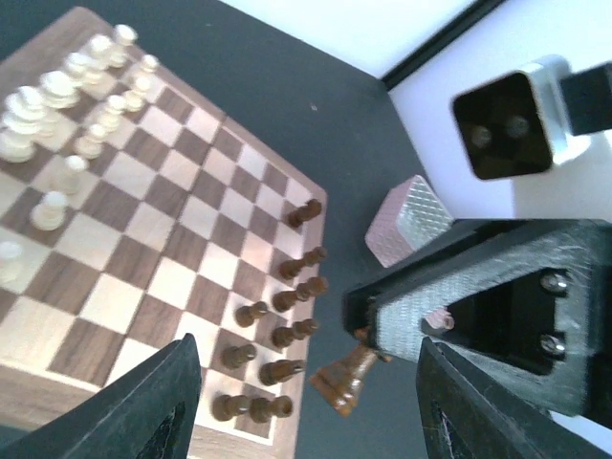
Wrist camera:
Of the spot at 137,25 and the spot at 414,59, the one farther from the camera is the spot at 414,59.
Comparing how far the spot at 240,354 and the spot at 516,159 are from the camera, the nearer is the spot at 516,159.
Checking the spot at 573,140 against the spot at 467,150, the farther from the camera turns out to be the spot at 467,150.
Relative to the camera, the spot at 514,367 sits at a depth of 120 millimeters.
